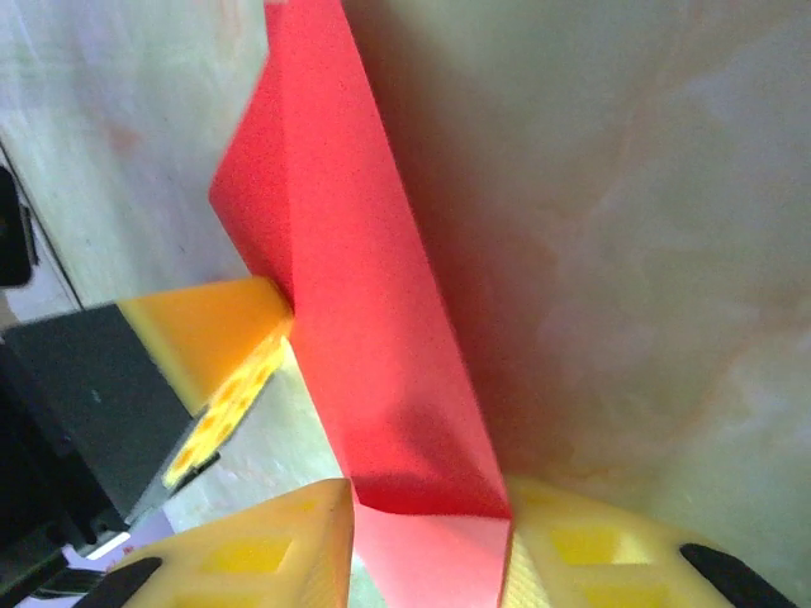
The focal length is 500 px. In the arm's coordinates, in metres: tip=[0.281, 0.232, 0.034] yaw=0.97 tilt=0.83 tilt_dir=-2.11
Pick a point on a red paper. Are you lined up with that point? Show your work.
Red paper: pixel (308, 196)
Going straight down, the gripper lands at: (465, 461)
Gap right in the picture ≈ -0.052 m
Gap up in the picture ≈ 0.046 m
Picture right, in the arm's axes = (cos(yaw), sin(yaw)) = (cos(0.97), sin(0.97)) = (0.565, 0.825)
Picture up, in the arm's axes = (-sin(yaw), cos(yaw)) = (-0.825, 0.565)
Move = gap right * picture right + gap up * picture up = -0.052 * (0.565, 0.825) + 0.046 * (-0.825, 0.565) = (-0.067, -0.017) m
Goal = tip + move = (0.281, 0.232) + (-0.067, -0.017) = (0.214, 0.215) m
Length of the move = sqrt((-0.067)^2 + (-0.017)^2) = 0.069 m
Lined up (within 0.02 m)? 0.069 >= 0.02, so no
